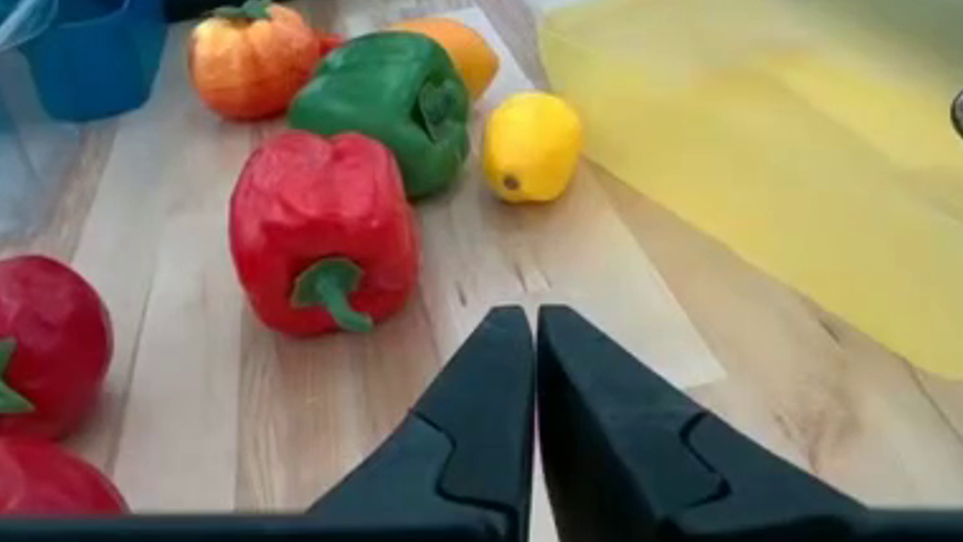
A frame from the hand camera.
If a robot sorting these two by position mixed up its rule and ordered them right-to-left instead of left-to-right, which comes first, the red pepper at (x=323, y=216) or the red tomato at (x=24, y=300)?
The red pepper
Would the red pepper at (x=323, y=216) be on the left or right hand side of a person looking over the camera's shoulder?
Left
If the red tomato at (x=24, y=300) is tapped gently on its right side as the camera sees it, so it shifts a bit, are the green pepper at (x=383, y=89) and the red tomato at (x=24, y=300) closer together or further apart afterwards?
Further apart
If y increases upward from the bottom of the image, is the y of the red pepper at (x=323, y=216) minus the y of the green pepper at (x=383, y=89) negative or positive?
Negative
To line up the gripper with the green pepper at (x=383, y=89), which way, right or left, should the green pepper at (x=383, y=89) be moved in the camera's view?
Right
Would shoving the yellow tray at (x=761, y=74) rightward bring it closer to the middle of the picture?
No
